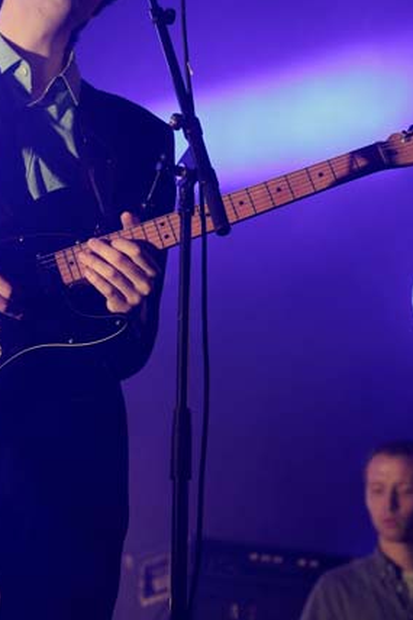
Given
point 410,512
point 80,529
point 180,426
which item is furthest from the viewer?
point 410,512

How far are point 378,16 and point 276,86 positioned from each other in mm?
404

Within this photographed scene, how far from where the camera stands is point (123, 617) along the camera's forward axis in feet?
10.8

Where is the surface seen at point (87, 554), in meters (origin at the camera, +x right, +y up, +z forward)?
(-0.31, -0.63, 2.60)

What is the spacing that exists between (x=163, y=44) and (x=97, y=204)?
640mm

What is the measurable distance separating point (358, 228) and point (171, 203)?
33.1 inches

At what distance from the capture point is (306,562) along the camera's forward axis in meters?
3.06

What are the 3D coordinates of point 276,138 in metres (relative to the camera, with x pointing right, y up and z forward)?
(0.23, 0.57, 3.31)

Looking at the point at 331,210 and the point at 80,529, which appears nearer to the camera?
the point at 80,529

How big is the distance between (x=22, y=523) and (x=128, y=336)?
54 cm

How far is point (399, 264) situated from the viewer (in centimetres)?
330

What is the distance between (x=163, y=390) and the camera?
11.1ft

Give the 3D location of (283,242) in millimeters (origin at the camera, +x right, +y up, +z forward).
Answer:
(257, 226, 3358)

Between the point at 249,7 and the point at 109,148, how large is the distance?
84 cm

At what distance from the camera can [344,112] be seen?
331 cm

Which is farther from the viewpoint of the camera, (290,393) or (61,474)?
(290,393)

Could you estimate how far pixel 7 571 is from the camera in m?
2.53

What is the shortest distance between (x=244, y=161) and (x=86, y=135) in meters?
0.68

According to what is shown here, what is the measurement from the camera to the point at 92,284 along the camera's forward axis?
8.27ft

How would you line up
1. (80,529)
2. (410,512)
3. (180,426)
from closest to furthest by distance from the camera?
(180,426) → (80,529) → (410,512)

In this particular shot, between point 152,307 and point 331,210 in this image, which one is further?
point 331,210

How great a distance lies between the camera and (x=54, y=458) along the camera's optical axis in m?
2.61

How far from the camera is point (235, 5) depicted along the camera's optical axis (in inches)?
129
